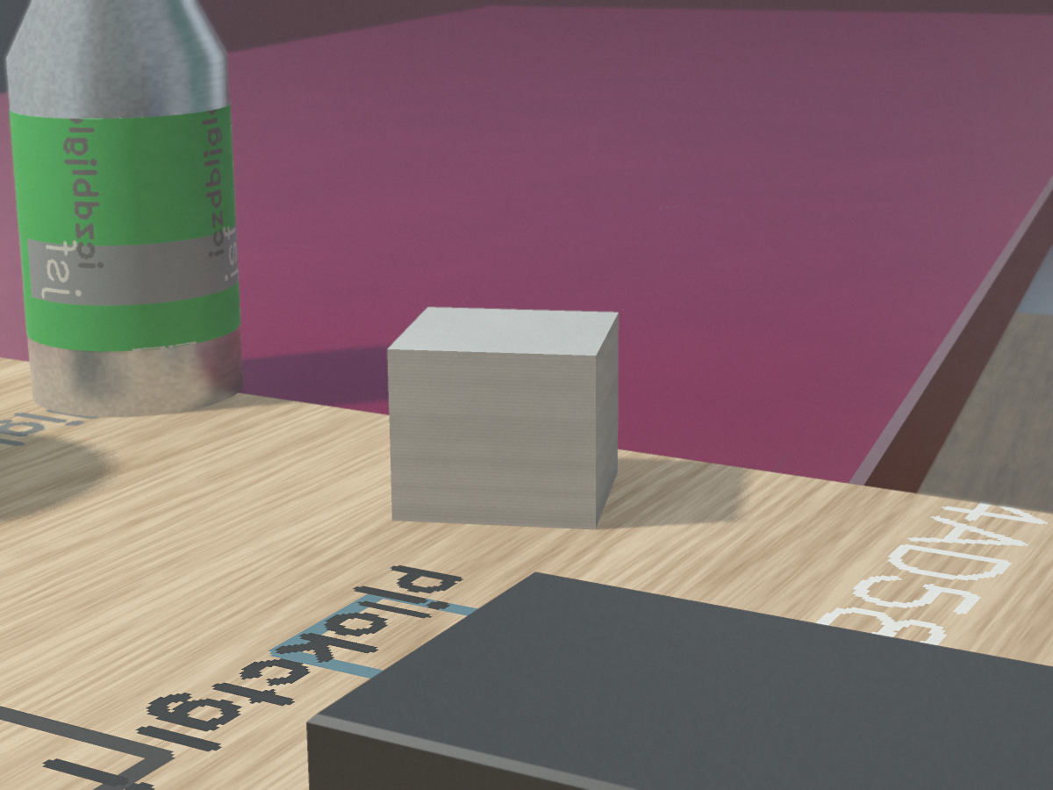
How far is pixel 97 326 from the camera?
42.2cm

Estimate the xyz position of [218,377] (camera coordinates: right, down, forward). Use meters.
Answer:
(-0.070, -0.004, 0.438)

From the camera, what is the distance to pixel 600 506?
35.8 centimetres

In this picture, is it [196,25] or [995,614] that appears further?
[196,25]

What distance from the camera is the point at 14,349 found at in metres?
0.50

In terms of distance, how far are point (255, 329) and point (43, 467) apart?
13.1 centimetres

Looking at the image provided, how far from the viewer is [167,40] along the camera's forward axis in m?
0.41

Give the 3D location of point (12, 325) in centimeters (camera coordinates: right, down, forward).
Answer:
(-13.9, -1.9, 52.4)

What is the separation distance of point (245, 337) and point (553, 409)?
180mm

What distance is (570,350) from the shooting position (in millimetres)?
347

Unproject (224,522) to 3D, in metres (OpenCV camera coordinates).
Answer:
(-0.056, 0.024, 0.357)

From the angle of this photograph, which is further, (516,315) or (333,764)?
(516,315)

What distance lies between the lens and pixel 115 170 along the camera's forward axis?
414 mm

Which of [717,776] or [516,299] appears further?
[516,299]

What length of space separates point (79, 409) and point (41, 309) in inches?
0.93

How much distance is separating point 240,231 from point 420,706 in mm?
471

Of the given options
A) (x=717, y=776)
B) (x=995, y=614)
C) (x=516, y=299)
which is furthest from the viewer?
(x=516, y=299)

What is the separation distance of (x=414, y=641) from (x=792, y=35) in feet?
3.91

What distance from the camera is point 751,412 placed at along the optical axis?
433 millimetres

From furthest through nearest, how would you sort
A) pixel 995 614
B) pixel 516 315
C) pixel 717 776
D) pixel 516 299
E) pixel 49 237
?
1. pixel 516 299
2. pixel 49 237
3. pixel 516 315
4. pixel 995 614
5. pixel 717 776

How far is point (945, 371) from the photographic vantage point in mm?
492

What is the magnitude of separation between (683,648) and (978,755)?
0.04 metres

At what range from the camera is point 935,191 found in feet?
2.39
